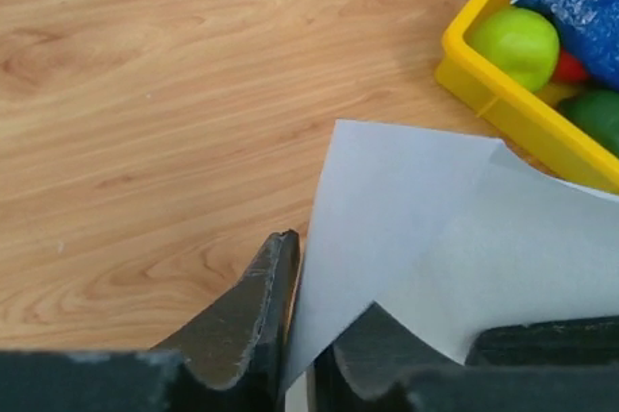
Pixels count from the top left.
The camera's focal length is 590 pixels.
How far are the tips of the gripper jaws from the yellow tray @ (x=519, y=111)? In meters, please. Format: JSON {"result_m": 0.347}
